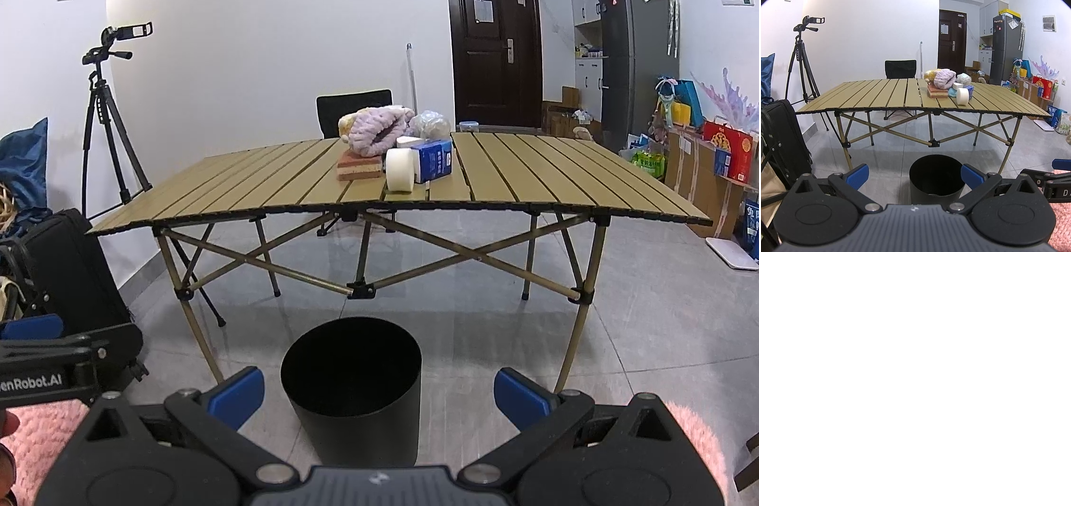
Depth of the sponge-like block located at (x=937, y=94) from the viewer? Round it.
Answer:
54 cm.
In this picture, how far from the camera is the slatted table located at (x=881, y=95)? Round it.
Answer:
59 cm.
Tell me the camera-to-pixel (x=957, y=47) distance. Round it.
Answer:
372 cm.
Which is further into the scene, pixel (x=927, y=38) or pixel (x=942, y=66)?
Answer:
Pixel (x=942, y=66).
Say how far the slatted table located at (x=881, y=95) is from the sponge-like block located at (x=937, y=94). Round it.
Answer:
23 cm.
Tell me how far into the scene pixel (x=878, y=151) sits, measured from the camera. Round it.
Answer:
105 cm.
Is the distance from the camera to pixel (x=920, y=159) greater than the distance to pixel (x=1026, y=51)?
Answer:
No.
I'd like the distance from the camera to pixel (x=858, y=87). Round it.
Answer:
74 cm.
